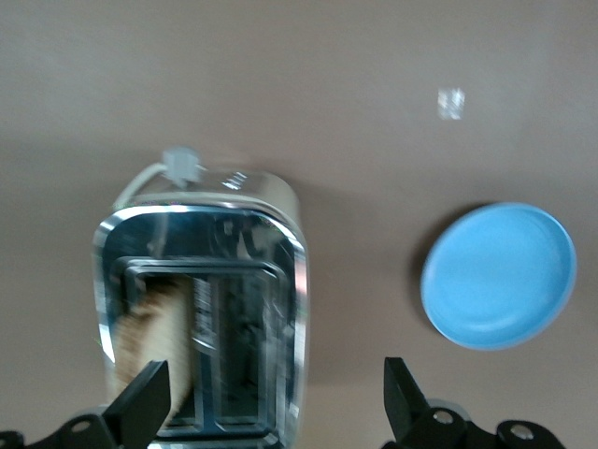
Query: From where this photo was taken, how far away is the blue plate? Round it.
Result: About 47 cm.
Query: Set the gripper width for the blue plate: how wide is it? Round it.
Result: Just about 20 cm.
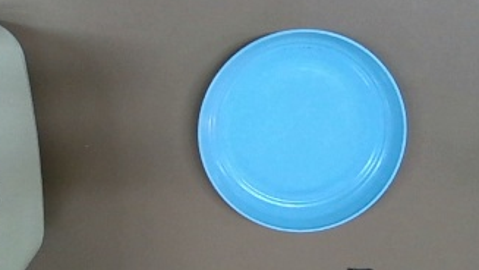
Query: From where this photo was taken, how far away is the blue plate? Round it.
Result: About 56 cm.
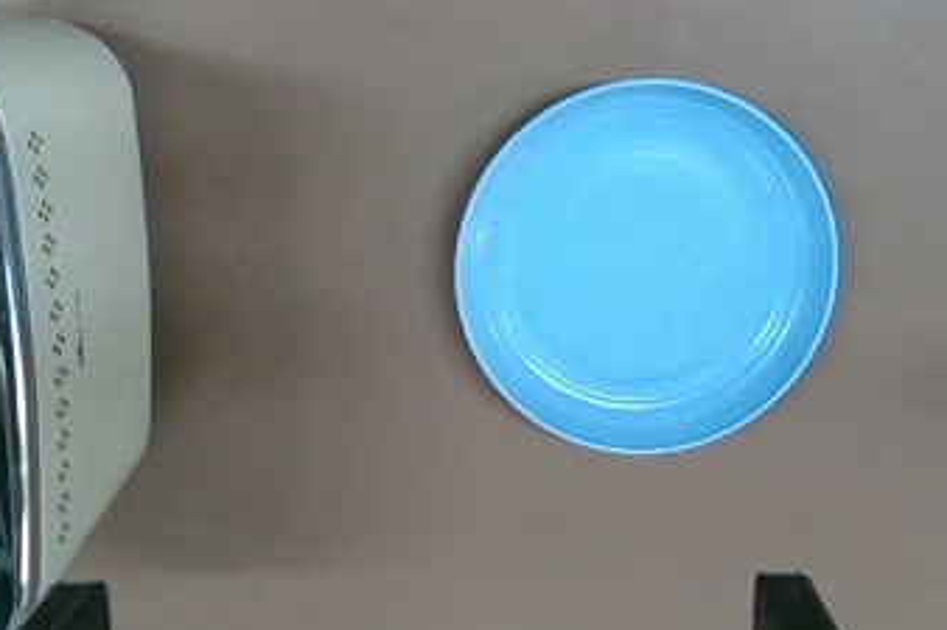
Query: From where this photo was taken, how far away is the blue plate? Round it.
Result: About 57 cm.
